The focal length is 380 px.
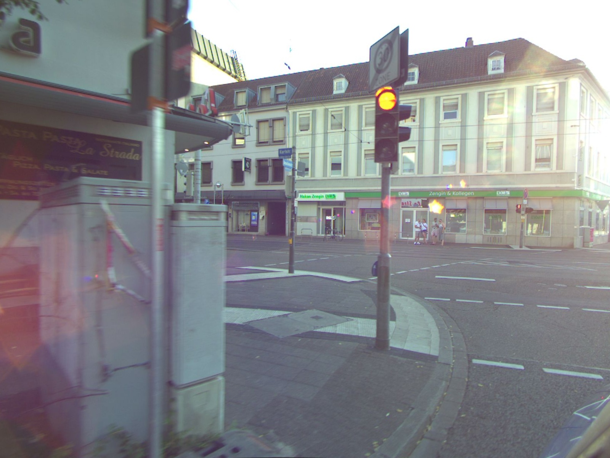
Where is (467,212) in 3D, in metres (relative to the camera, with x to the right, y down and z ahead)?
(11.64, -1.14, 28.06)

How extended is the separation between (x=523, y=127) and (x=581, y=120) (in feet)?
10.6

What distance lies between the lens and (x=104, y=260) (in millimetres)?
1994

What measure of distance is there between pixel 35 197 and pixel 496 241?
92.5ft

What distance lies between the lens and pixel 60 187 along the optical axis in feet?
16.9

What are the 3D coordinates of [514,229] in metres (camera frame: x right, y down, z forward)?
(14.35, 0.04, 26.96)

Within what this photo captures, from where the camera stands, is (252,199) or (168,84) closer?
(168,84)

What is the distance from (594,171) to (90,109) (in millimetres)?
34864

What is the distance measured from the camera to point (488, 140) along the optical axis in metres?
27.5

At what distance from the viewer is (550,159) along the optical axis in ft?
86.6

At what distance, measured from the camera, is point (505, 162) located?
27.1 metres

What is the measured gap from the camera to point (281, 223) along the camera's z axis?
3734cm

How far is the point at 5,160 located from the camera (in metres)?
4.65

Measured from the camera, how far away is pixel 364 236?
1211 inches

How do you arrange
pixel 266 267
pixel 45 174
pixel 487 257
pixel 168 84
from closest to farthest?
pixel 168 84 < pixel 45 174 < pixel 266 267 < pixel 487 257

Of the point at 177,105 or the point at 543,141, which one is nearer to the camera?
the point at 177,105

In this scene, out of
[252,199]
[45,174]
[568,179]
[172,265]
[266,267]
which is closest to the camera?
[45,174]

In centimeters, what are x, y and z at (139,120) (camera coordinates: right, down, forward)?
(-182, -114, 403)

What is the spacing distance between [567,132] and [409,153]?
9.91m

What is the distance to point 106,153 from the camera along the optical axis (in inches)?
219

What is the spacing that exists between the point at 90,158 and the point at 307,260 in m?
9.34

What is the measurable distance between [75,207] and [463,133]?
91.2 feet

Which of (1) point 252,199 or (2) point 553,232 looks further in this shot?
(1) point 252,199
